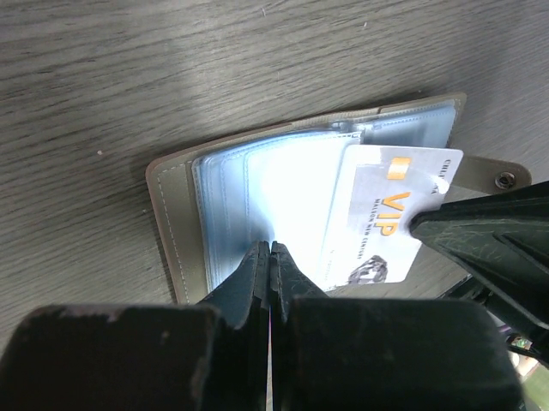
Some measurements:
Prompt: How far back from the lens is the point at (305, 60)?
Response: 12.2cm

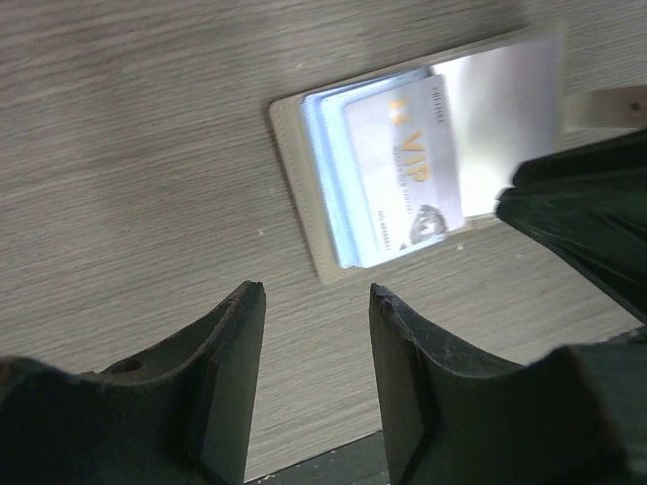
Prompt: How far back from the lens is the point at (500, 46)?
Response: 21.1cm

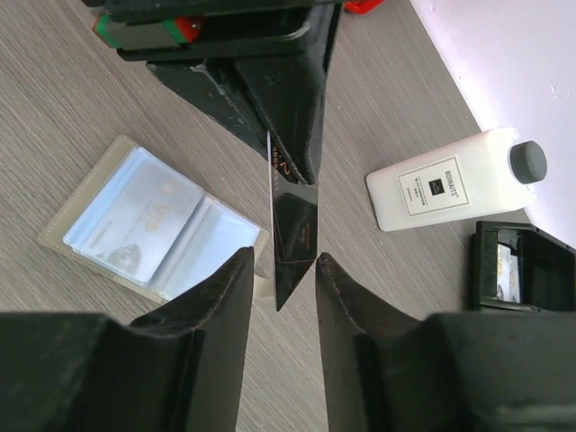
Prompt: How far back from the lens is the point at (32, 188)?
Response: 25.5cm

